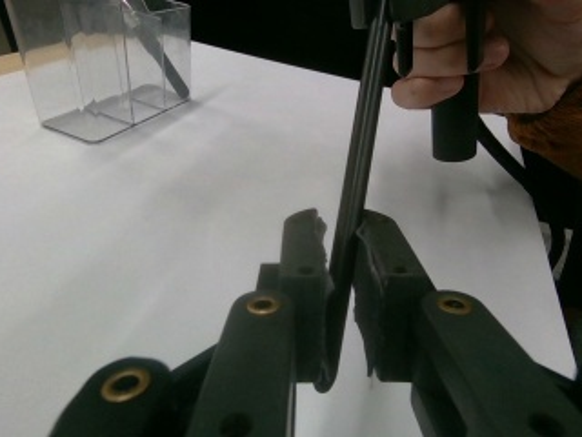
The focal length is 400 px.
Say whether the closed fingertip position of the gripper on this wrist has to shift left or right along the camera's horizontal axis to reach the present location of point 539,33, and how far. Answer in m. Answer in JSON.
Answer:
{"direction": "right", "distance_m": 0.122}

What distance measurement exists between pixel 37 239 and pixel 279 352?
21.0 centimetres

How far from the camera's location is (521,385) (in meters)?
0.051

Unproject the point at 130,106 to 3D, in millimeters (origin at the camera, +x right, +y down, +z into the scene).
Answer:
(-130, -90, 321)

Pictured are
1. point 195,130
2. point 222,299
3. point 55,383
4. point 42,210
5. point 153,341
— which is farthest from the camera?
point 195,130

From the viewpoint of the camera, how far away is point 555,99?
0.799 feet

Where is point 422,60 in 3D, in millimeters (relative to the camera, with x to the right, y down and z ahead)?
(70, -83, 206)

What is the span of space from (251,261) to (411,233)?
11.6cm

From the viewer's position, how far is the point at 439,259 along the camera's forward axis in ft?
0.835

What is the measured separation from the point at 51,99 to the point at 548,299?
1.207 ft

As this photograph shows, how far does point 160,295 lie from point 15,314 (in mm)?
62

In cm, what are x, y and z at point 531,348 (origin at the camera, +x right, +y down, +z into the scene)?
(12.8, 6.9, 20.5)

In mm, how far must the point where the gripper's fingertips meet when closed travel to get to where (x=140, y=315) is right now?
118

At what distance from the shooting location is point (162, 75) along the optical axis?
342 millimetres

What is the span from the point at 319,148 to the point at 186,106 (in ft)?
0.445

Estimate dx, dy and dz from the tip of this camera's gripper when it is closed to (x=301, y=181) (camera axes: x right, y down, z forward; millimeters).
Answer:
(-4, -36, 192)

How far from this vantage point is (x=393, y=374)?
0.257ft

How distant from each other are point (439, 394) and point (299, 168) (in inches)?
10.42

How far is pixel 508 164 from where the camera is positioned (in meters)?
0.347

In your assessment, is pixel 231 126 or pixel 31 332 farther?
pixel 231 126

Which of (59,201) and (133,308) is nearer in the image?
(133,308)

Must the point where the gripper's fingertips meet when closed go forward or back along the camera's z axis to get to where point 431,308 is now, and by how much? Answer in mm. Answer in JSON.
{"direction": "back", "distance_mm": 46}

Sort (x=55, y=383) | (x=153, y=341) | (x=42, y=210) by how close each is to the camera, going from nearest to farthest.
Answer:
1. (x=55, y=383)
2. (x=153, y=341)
3. (x=42, y=210)

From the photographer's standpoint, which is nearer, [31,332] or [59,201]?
[31,332]

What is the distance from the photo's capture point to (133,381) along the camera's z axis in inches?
2.26

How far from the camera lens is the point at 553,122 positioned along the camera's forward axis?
10.48 inches

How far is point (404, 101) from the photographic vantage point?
8.84 inches
